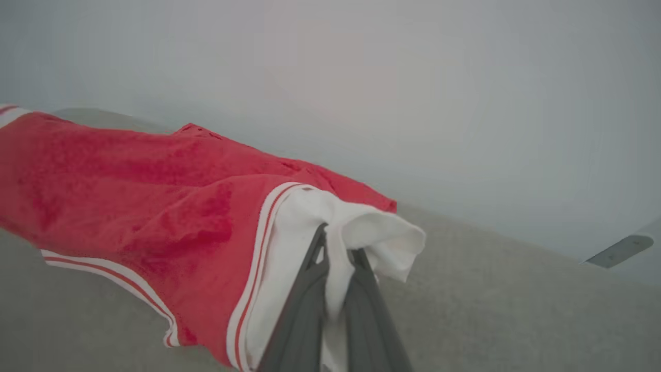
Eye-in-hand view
Prompt: From where the camera is, is the surface at (416, 337) the more distant one compared to the surface at (514, 293)?
A. No
B. Yes
Response: A.

Prompt: From where the camera is, is the surface at (465, 359) the more distant one compared to the surface at (552, 314)?
A. Yes
B. No
Response: B.

Prompt: Estimate the true distance between the surface at (522, 323) and the surface at (485, 336).
A. 20.4 centimeters
B. 2.5 centimeters
C. 10.2 centimeters
D. 5.1 centimeters
Response: D.

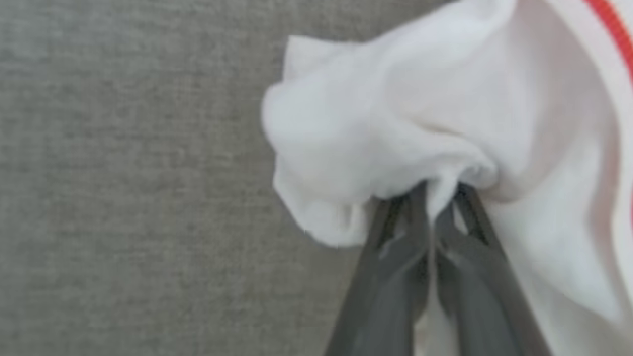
Prompt: Estimate the true distance between the surface at (239, 216) and the surface at (63, 163).
A. 9.5 centimeters
B. 3.0 centimeters
C. 1.6 centimeters
D. 5.3 centimeters
Response: B.

